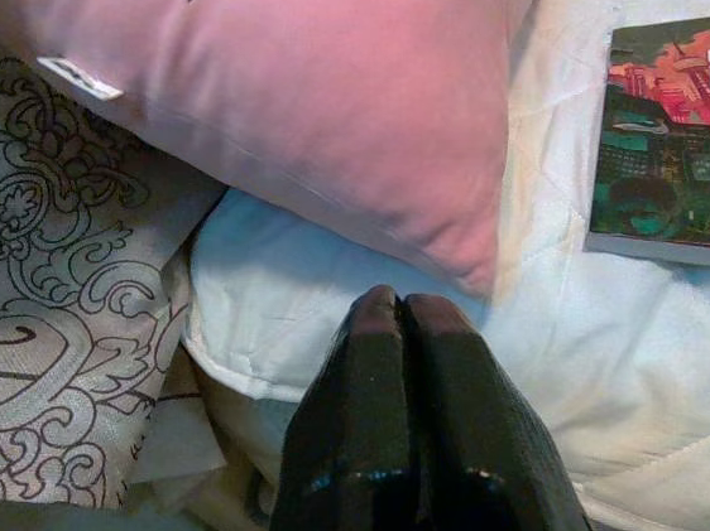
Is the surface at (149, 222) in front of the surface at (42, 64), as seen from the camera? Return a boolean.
false
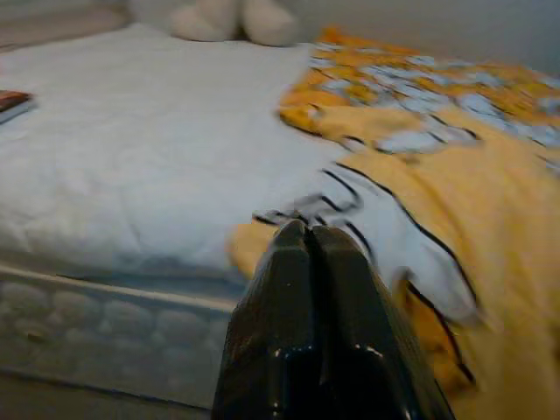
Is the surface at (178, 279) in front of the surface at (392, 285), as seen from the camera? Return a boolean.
false
